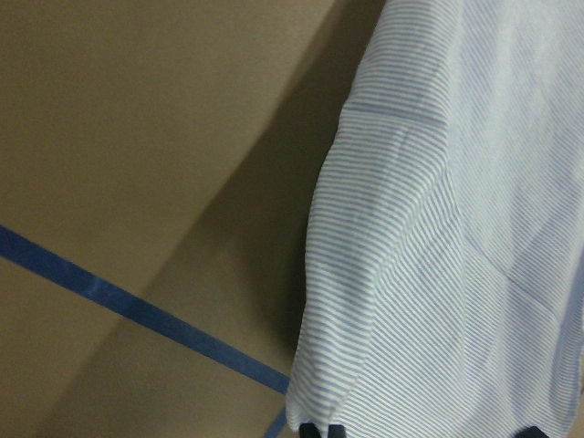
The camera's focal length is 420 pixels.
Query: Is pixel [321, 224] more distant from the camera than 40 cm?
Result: No.
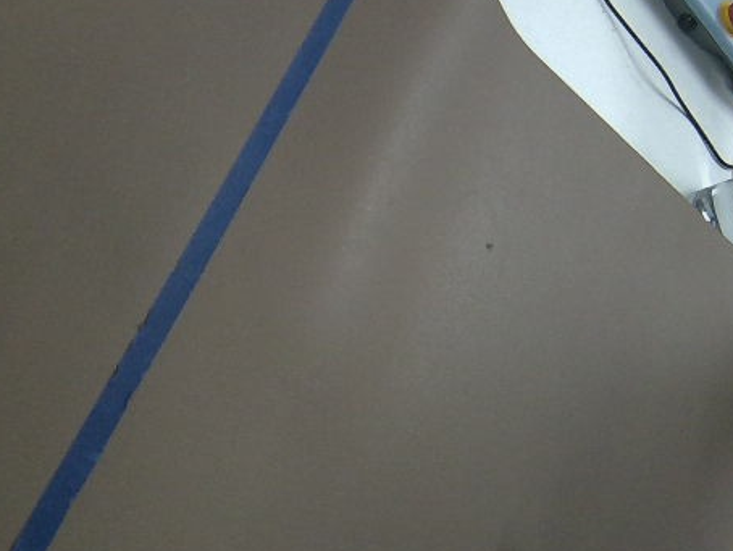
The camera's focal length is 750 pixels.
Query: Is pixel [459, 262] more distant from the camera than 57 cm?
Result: No.
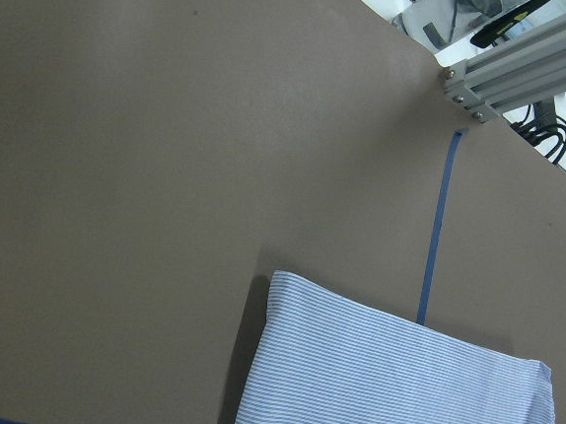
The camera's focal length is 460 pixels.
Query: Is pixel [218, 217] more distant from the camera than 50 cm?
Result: No.
